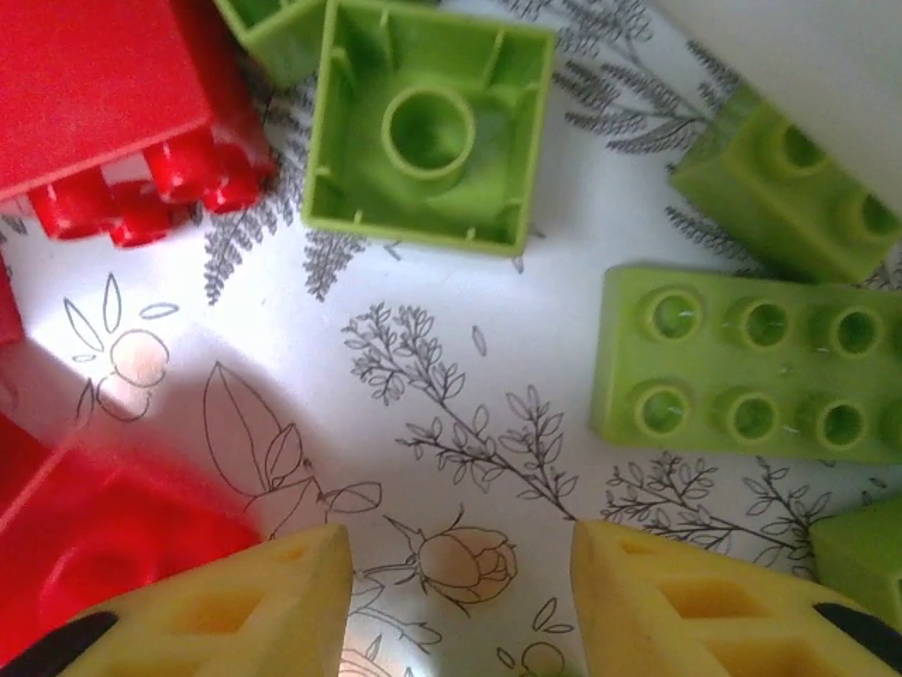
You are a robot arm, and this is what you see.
After the upturned green brick at column 430, row 127 and the blurred red block at column 99, row 536 trade places, the blurred red block at column 99, row 536 ends up on which side of where it started in the image, right or left?
(A) left
(B) right

(B) right

Which appears later when sweeping across the photo from left to right, the upturned green brick at column 430, row 127 or the red brick at column 113, row 99?
(A) the red brick
(B) the upturned green brick

(B) the upturned green brick

In pixel coordinates where y counts downward from the top row, which of the red brick at column 113, row 99 or the blurred red block at column 99, row 536 has the larger y value?
(A) the blurred red block
(B) the red brick

(A) the blurred red block

